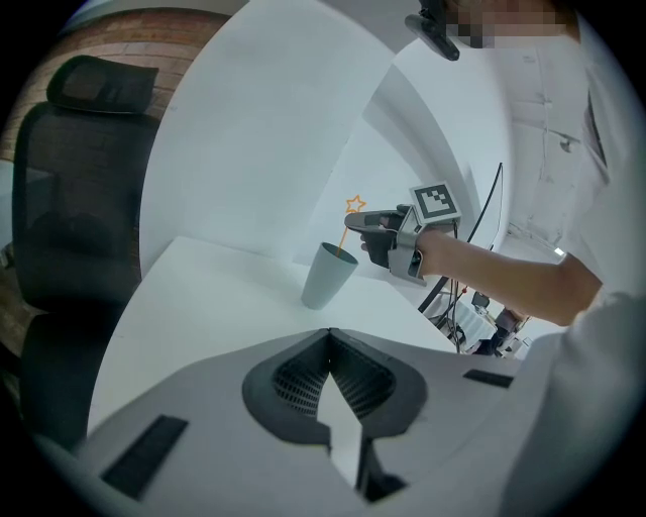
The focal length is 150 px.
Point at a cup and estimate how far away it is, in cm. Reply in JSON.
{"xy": [327, 278], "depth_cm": 26.3}
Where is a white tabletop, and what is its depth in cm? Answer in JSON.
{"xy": [203, 292], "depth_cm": 20.1}
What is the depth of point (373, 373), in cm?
6.4
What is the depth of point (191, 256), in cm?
24.6
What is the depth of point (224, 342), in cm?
15.7
